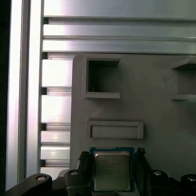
Judging from the image, the shallow raised rectangle @ 115,129 is about 6 cm long.
Edge to edge, the shallow raised rectangle @ 115,129 spans 2 cm.
Looking through the camera, the shallow raised rectangle @ 115,129 is about 19 cm away.
